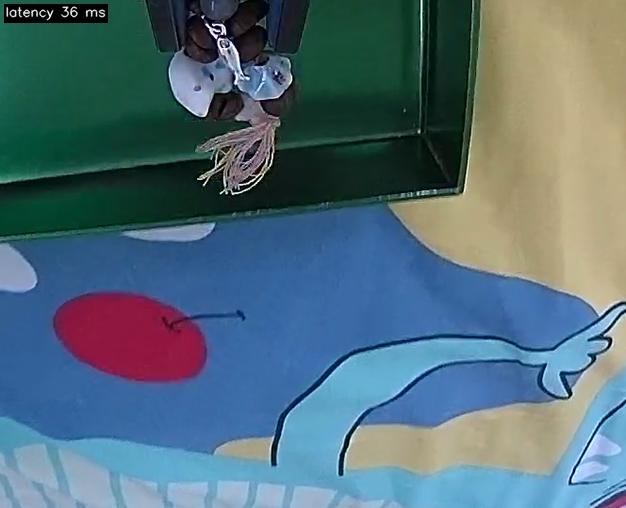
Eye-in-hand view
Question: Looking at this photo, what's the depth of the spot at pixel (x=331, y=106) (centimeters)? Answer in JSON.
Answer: {"answer_cm": 17.7}

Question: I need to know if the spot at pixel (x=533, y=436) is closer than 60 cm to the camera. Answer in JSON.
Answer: {"answer": true}

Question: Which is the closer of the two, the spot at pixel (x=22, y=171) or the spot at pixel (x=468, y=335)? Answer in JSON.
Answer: {"answer": "spot at pixel (x=22, y=171)"}

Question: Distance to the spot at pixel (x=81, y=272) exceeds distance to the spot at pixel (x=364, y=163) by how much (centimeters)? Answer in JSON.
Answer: {"answer_cm": 3.7}

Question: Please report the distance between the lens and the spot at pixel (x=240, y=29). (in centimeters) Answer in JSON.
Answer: {"answer_cm": 11.0}

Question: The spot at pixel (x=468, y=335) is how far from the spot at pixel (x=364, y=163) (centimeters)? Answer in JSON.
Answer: {"answer_cm": 12.6}

